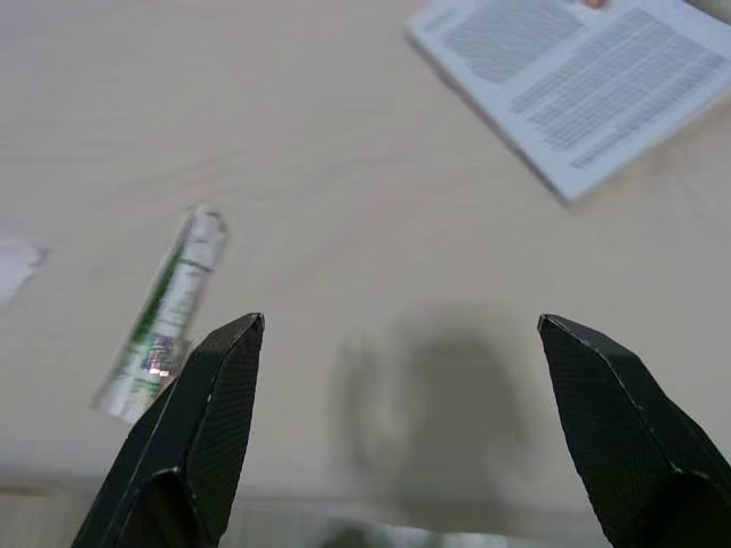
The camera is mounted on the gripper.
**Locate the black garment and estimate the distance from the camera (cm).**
I'd need a view that shows the black garment, and this one doesn't.

**What is the true length of the tube, not its size in pixels? Round it.**
14 cm

**Locate the booklet with one point.**
column 584, row 80

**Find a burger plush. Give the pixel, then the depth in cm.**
I can't tell, because I don't see any burger plush.

